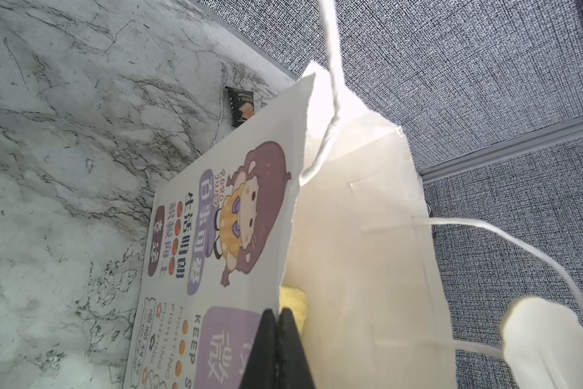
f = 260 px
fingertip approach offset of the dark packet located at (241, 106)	398 mm
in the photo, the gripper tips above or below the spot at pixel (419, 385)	above
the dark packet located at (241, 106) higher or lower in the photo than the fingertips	higher
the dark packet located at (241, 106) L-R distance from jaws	46 mm to the left
